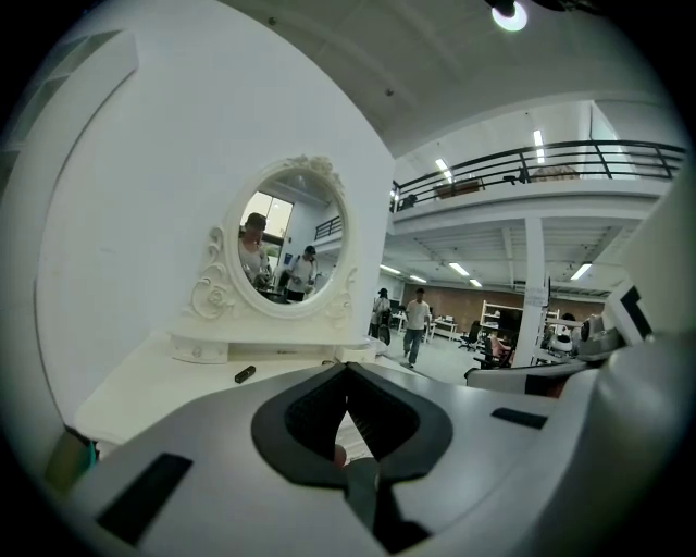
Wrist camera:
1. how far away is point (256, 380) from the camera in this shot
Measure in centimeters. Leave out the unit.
38.3
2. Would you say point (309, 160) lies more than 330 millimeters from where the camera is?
yes
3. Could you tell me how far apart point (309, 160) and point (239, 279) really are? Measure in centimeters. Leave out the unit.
55.6
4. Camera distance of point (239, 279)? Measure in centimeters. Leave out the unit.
51.1
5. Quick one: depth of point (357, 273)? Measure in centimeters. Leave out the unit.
81.5
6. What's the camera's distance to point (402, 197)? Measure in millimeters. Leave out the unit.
3495
